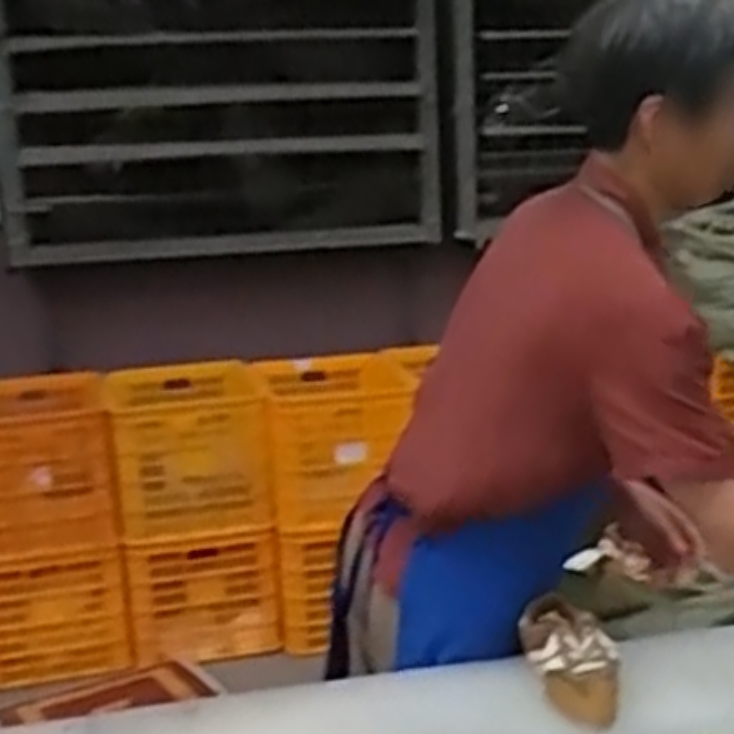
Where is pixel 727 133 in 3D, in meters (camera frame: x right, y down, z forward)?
(0.425, -0.275, 1.395)

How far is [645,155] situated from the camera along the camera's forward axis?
1.331m

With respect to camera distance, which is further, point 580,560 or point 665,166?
point 580,560

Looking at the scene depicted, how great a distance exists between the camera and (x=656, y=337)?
1.255 metres

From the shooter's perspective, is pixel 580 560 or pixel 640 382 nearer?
pixel 640 382

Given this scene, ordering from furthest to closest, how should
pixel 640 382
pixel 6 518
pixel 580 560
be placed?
1. pixel 6 518
2. pixel 580 560
3. pixel 640 382

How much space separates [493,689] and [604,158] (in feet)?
2.021

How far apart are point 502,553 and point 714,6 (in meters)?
0.662

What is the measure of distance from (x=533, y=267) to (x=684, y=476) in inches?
11.56

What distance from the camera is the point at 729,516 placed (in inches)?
49.42

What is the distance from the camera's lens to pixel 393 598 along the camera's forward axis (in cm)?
146.5

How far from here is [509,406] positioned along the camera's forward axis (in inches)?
53.86

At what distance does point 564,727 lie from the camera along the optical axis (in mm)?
1257

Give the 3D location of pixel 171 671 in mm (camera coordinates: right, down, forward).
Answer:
(-301, 469, 1817)

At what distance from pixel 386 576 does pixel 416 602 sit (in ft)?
0.175

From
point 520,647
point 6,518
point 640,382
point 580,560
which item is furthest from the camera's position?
point 6,518

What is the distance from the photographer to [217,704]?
1.368 metres

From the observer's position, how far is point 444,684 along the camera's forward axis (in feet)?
4.390

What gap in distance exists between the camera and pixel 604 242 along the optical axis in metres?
1.316

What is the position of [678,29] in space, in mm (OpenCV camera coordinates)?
(330, -356, 1259)

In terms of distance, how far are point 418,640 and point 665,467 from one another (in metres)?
0.395

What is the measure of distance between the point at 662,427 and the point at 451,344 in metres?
0.311
